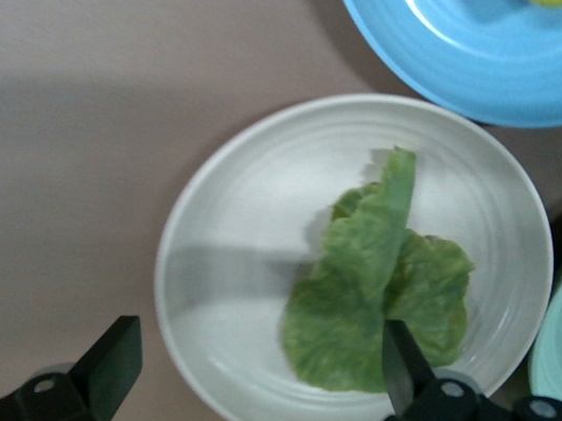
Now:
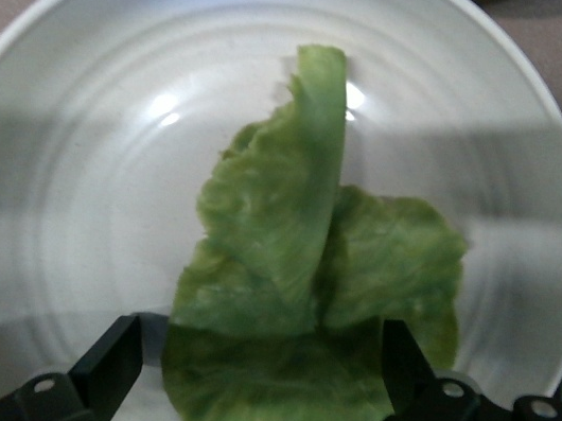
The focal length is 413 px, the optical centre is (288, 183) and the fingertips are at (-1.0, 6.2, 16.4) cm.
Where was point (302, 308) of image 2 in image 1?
[376, 305]
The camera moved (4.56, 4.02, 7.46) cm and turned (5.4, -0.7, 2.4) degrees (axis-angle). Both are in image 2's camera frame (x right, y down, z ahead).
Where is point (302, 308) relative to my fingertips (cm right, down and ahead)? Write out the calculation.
Same point in image 1: (376, 305)
Lens distortion: small
Corrected for the turn = (376, 305) rotated by (-5.4, 0.7, -2.4) degrees = (390, 345)
Disparity in x = 390 − 302 = 88 px
Pixels from centre = 390 − 288 = 102 px
Depth = (focal length × move right − pixels from centre × move ahead) / disparity = (413 × 4.56 − 102 × 7.46) / 88 = (1883.28 − 760.92) / 88 = 1122.36 / 88 = 12.8 cm
Right of the camera = (x − centre x) × depth / focal length = (302 − 288) × 12.8 / 413 = 0.4 cm
Down from the camera = (y − centre y) × depth / focal length = (308 − 183) × 12.8 / 413 = 3.9 cm
From the fingertips = (right, down, depth) − fingertips = (0.4, 3.9, 12.8) − (-1.0, 6.2, 16.4) = (1.4, -2.3, -3.6) cm
Between the fingers? no
